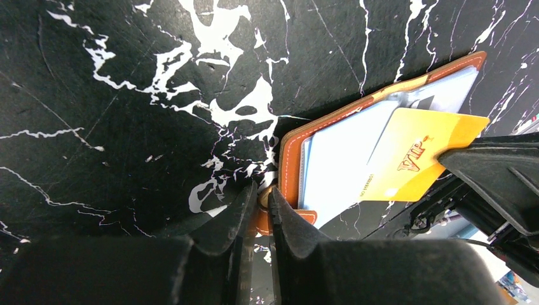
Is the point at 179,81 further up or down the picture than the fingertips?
Up
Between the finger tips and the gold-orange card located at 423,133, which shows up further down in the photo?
The finger tips
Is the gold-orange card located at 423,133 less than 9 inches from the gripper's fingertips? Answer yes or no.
Yes
